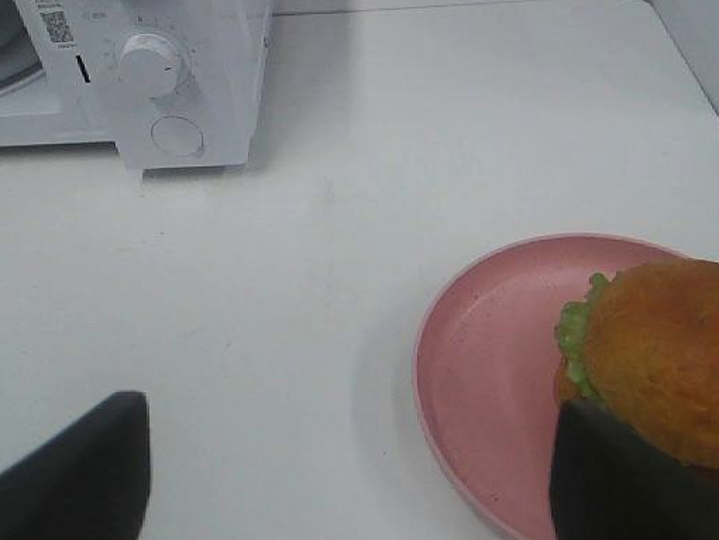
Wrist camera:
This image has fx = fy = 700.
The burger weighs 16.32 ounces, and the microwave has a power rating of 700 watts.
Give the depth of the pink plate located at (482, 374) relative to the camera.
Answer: about 40.1 centimeters
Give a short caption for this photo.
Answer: Burger on a plate near a microwave
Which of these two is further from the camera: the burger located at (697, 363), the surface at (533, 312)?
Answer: the surface at (533, 312)
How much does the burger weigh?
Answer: The burger weighs 16.32 ounces.
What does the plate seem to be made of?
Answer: Plastic
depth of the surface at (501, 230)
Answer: about 47.5 centimeters
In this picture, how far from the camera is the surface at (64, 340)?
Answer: about 44.2 centimeters
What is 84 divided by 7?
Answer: 12
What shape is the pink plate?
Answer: Round
